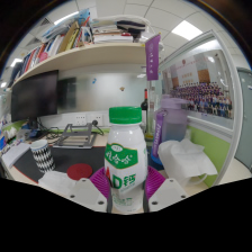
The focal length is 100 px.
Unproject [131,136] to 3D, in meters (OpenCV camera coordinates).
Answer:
(0.004, 0.011, 0.095)

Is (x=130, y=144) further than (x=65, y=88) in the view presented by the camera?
No

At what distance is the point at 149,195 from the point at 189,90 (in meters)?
0.315

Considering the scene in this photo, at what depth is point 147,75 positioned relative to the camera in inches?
15.39

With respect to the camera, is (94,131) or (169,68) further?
(94,131)

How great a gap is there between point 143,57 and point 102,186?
0.629 metres

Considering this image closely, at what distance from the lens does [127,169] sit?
0.093m

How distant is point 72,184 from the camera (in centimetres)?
20.1

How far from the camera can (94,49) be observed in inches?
13.53

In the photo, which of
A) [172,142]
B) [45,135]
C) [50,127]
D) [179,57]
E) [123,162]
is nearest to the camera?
[123,162]

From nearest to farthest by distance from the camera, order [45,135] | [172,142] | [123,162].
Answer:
[123,162]
[172,142]
[45,135]

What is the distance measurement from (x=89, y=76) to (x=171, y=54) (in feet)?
1.779

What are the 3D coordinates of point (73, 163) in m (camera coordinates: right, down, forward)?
(-0.194, 0.140, 0.302)

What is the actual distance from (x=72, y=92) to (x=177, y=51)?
0.687 metres

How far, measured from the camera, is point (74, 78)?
0.580 m

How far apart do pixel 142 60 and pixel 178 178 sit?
2.092 feet

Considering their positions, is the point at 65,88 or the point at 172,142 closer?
the point at 172,142

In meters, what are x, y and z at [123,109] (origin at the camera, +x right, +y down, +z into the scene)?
(-0.003, -0.015, 0.092)

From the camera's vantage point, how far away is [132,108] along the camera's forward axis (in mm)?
92

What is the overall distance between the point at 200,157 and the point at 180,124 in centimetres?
12.3

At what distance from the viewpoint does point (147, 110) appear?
0.501 meters

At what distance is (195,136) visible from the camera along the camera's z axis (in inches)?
9.91

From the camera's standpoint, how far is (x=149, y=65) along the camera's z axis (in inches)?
13.92
